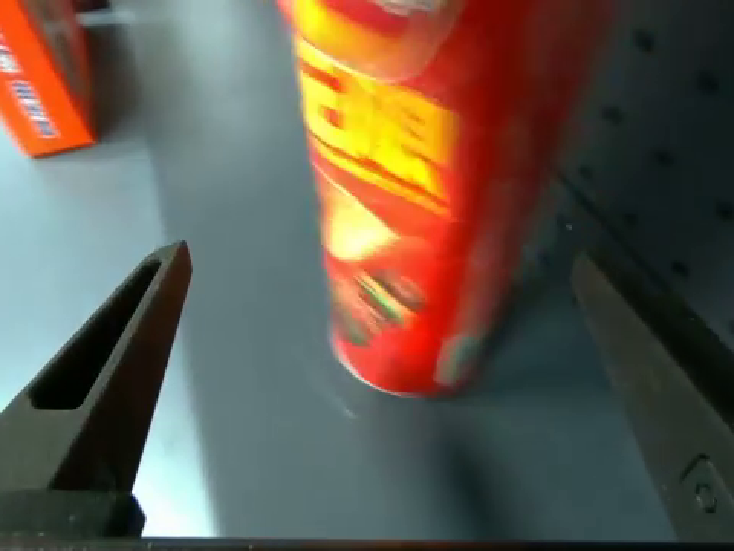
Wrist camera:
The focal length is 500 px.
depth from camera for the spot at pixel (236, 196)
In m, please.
0.289 meters
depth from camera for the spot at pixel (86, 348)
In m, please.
0.087 meters
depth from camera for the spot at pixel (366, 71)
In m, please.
0.100 meters
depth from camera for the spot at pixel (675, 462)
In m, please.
0.086 meters
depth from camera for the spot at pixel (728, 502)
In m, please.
0.074 meters
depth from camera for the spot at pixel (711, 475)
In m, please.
0.077 meters
